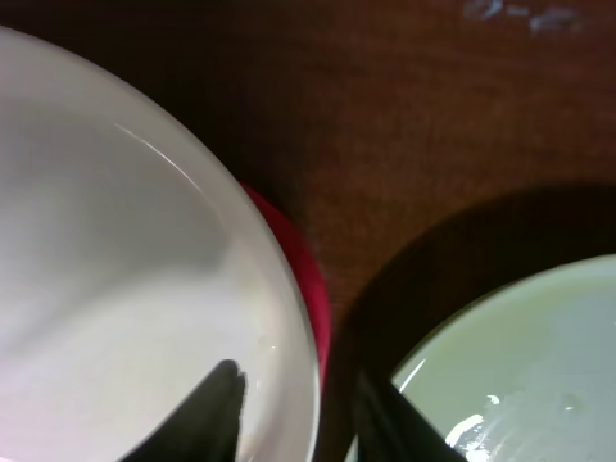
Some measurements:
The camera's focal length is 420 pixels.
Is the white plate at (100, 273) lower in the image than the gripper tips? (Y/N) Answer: N.
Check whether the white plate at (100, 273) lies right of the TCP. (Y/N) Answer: N.
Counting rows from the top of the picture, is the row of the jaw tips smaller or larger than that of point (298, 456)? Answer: Smaller.
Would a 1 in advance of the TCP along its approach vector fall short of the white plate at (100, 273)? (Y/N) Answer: Y.
